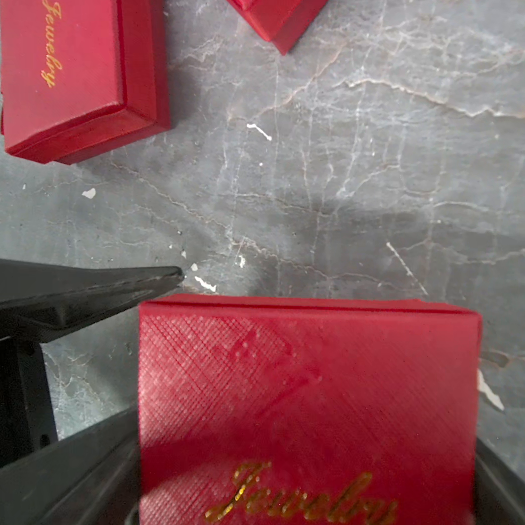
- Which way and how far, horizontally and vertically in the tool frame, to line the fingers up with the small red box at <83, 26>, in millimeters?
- It's 101 millimeters to the left and 107 millimeters up.
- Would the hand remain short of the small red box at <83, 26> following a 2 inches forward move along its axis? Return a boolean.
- true
